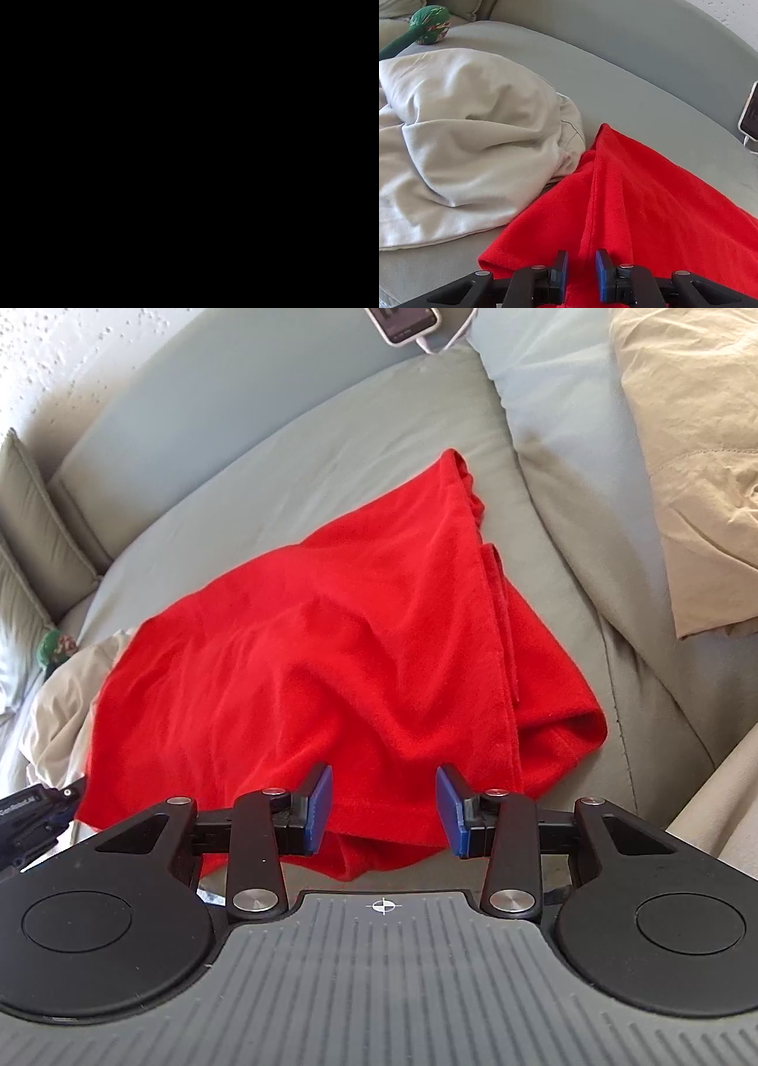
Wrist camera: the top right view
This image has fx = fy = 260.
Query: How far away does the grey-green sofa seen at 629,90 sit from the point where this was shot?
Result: Roughly 49.7 centimeters.
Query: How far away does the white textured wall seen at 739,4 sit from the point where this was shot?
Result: Roughly 54.2 centimeters.
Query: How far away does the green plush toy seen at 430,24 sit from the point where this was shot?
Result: Roughly 36.2 centimeters.
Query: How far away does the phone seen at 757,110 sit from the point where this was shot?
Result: Roughly 54.8 centimeters.
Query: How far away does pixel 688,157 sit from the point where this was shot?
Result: Roughly 40.0 centimeters.
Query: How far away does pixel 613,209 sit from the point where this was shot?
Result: Roughly 17.1 centimeters.
